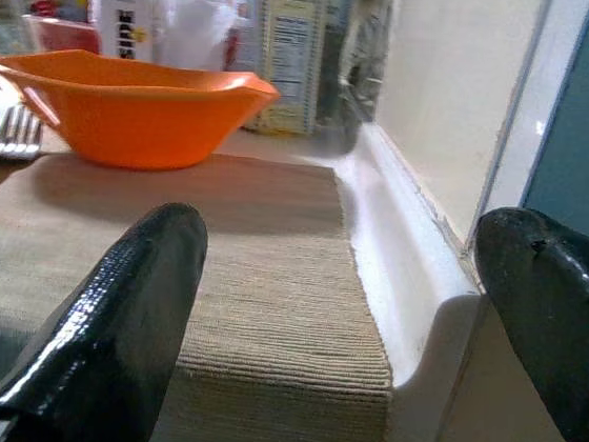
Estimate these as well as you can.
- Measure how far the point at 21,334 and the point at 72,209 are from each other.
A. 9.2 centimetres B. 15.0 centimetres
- A
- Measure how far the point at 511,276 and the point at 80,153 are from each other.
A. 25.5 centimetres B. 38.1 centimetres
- A
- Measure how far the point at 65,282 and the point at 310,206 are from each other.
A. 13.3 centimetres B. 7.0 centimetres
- A
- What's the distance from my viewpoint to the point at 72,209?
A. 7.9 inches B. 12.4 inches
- A
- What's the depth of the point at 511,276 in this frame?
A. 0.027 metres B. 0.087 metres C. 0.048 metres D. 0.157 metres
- B
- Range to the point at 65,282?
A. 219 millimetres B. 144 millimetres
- B
